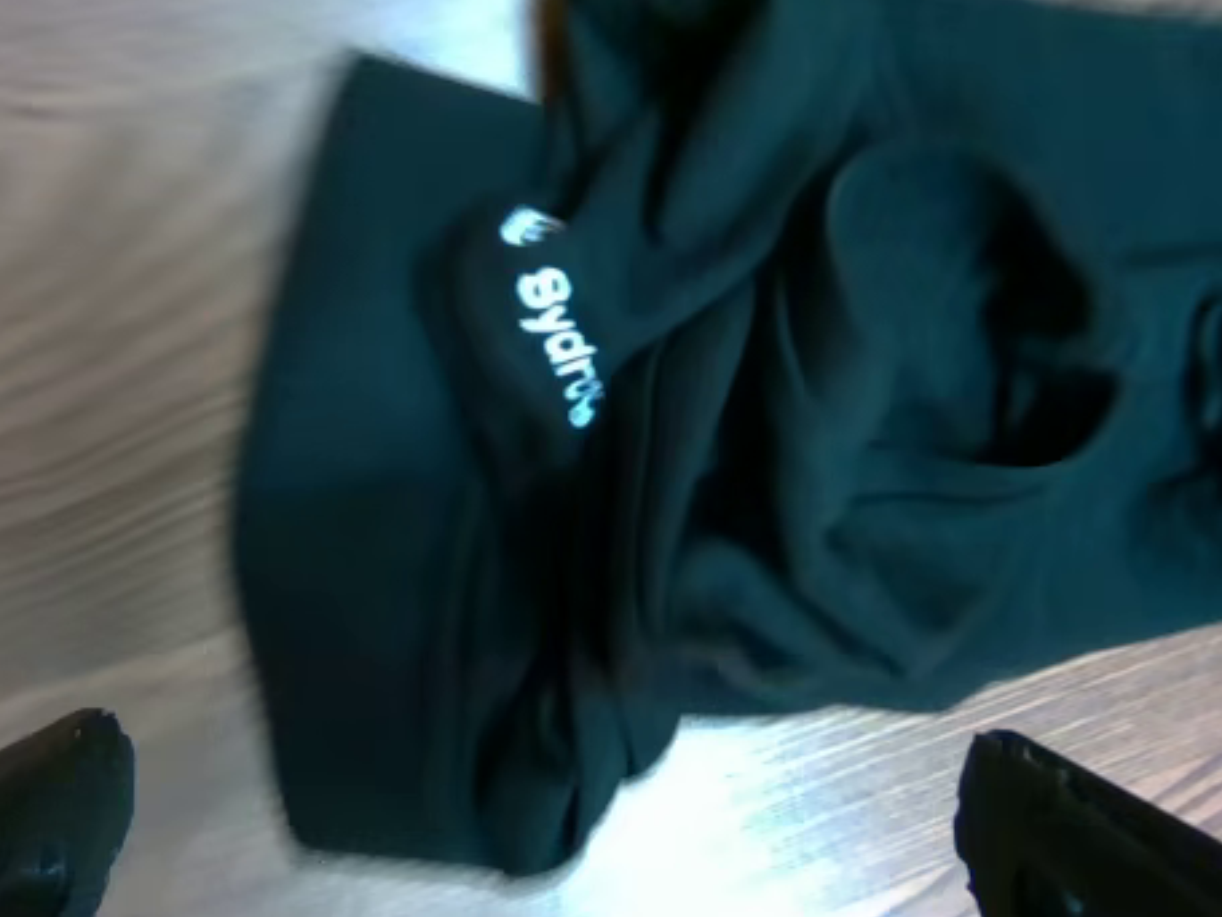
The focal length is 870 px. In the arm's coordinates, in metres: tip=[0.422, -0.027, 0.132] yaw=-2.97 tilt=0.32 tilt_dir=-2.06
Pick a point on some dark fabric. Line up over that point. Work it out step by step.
Dark fabric: at (888, 422)
Going straight down, the gripper lands at: (442, 478)
Gap right in the image ≈ 0.125 m
Gap up in the image ≈ 0.012 m
Image right, in the arm's axes = (cos(yaw), sin(yaw)) = (cos(-2.97), sin(-2.97)) = (-0.985, -0.171)
Image up, in the arm's axes = (-sin(yaw), cos(yaw)) = (0.171, -0.985)
Move = gap right * image right + gap up * image up = 0.125 * (-0.985, -0.171) + 0.012 * (0.171, -0.985) = (-0.121, -0.033) m
New position = tip + move = (0.422, -0.027) + (-0.121, -0.033) = (0.301, -0.060) m
Distance to move = sqrt((-0.121)^2 + (-0.033)^2) = 0.125 m
Lined up already (within 0.02 m)? 0.125 >= 0.02, so no
